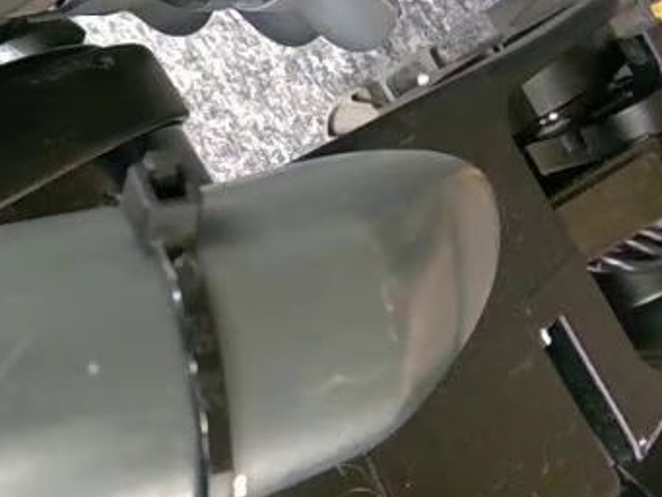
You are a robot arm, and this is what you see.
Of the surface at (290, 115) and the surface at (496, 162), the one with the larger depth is the surface at (290, 115).
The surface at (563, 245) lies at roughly 19.3 centimetres from the camera.
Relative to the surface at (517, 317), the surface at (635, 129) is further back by 4.2 centimetres.
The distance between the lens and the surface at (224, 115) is 78.7 centimetres.
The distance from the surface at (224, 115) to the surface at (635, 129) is 60.1 centimetres.
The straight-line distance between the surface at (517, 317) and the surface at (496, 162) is 3.3 centimetres.
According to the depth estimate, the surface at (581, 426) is 18.4 centimetres from the camera.
